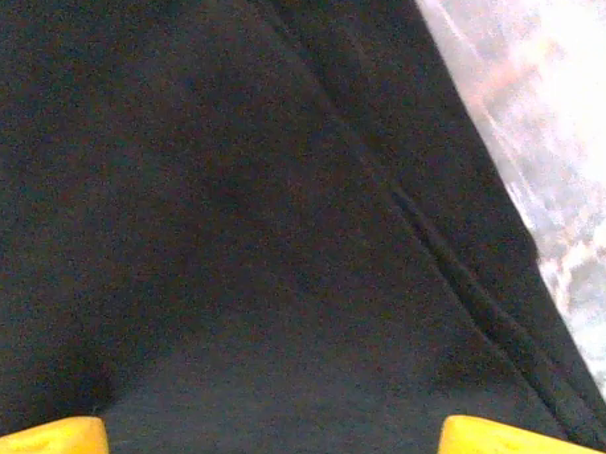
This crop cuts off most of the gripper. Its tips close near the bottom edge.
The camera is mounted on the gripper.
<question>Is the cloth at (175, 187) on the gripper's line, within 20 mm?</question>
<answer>no</answer>
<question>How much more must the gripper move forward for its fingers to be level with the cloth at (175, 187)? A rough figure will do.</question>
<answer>about 2 cm</answer>
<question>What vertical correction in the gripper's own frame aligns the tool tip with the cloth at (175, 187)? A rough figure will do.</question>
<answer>4 cm up</answer>
